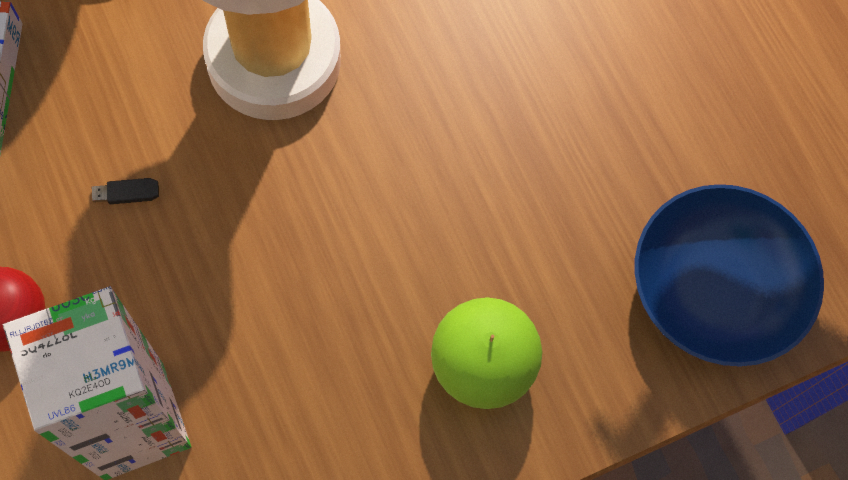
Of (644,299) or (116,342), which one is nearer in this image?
(116,342)

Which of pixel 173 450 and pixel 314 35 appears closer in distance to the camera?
pixel 173 450

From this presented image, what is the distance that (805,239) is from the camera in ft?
3.05

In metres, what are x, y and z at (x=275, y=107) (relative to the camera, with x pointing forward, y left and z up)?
(0.957, 0.117, 0.104)

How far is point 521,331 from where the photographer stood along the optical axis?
862mm

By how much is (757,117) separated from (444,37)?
0.874ft

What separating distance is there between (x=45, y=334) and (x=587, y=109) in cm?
48.3

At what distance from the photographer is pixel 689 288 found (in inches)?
37.23

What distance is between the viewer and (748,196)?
942 mm

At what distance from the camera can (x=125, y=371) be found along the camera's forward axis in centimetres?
71.0

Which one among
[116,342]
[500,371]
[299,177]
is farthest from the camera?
[299,177]

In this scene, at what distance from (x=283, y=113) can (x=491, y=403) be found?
28.9 cm

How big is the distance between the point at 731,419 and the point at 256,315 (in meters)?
0.98

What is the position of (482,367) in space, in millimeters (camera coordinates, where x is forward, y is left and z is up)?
(850, -41, -89)

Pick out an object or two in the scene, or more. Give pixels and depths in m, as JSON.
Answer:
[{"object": "bowl", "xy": [729, 275], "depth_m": 0.951}]

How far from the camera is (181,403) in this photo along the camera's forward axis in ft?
2.97

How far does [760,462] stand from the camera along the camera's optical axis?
169.5 cm

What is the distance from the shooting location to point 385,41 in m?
1.01
